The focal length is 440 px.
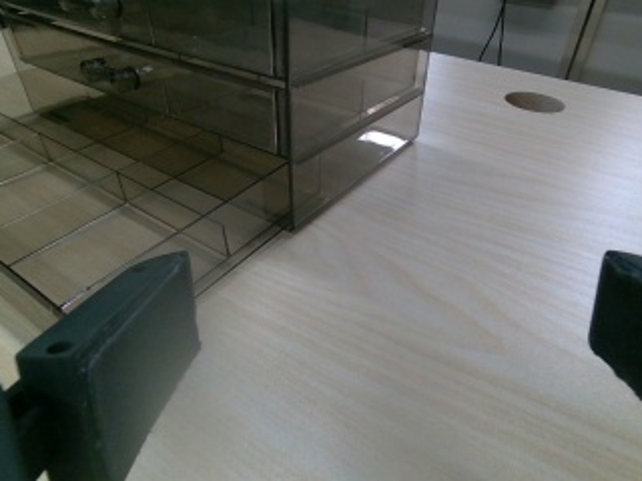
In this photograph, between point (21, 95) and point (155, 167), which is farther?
point (21, 95)

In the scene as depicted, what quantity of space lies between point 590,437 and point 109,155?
0.901 feet

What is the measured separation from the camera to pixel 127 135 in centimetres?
28.9

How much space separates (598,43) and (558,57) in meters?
0.103

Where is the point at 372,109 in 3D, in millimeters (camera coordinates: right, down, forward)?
(27, -67, 221)

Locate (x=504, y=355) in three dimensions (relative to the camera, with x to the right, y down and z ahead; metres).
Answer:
(0.066, 0.041, 0.150)

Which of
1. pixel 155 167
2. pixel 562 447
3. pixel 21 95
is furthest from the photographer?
pixel 21 95

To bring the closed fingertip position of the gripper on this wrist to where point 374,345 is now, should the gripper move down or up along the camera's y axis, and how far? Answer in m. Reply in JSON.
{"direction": "down", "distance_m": 0.031}

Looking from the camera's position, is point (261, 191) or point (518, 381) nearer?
point (518, 381)

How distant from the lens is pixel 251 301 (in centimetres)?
17.4

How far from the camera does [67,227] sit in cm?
21.3

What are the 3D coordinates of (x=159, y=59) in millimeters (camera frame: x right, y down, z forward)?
(-73, -83, 205)

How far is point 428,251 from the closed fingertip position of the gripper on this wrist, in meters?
0.090

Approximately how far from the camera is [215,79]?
187mm

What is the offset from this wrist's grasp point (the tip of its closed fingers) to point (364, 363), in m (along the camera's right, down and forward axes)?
(-0.002, 0.036, 0.039)

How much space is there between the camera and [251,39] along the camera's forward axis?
165 millimetres

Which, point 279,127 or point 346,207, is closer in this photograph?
point 279,127

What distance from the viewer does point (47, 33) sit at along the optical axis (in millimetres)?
255

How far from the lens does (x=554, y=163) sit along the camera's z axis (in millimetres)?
258

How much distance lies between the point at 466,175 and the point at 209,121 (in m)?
0.143

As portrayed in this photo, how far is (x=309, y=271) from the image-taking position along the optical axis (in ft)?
0.614

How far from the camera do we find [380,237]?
0.204 metres

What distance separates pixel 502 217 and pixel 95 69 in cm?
22.5

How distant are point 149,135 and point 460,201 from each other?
0.655 feet

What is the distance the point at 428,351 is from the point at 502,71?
34.0cm

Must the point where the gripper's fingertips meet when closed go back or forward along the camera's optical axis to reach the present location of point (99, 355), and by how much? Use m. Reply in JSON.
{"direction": "back", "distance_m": 0.052}

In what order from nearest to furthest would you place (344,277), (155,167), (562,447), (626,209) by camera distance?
1. (562,447)
2. (344,277)
3. (626,209)
4. (155,167)
